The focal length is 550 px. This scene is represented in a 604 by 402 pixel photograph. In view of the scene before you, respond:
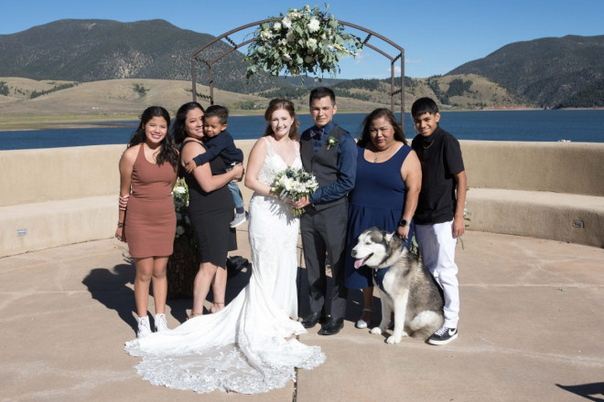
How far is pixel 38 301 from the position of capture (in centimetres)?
590

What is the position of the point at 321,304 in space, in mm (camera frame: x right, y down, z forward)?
(181, 956, 5066)

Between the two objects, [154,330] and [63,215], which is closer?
[154,330]

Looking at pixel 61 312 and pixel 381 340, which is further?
pixel 61 312

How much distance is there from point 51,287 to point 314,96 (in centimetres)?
402

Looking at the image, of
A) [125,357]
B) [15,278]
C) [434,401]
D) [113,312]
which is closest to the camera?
[434,401]

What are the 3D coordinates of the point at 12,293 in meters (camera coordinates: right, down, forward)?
(-3.24, 1.04, 6.17)

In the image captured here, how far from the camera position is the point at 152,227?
4539 mm

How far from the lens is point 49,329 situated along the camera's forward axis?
512 cm

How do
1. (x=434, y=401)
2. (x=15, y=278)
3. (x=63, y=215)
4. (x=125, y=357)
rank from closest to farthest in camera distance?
1. (x=434, y=401)
2. (x=125, y=357)
3. (x=15, y=278)
4. (x=63, y=215)

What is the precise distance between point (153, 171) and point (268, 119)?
1029 mm

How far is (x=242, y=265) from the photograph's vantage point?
7.04 meters

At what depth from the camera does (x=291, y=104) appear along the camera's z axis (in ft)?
14.8

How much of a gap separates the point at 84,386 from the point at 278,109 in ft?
8.37

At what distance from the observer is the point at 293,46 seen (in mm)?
5574

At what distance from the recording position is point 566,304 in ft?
18.4

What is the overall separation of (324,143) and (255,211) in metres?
0.81

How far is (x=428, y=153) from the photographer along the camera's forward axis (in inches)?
179

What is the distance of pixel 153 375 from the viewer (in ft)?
13.4

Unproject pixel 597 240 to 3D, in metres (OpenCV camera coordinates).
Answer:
(4.21, 0.57, 7.85)

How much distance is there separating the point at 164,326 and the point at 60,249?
401cm

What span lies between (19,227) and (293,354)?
5206 mm

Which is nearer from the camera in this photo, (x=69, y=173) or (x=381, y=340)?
(x=381, y=340)
